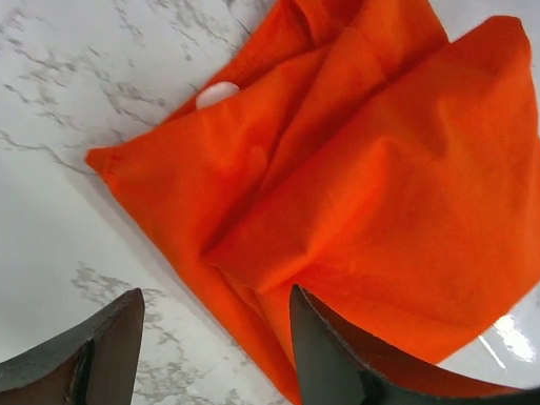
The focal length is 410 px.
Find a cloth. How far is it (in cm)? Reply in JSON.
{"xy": [371, 173], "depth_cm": 20.1}
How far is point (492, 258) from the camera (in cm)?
22.0
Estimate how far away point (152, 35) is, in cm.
20.6
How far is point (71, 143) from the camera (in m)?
0.202
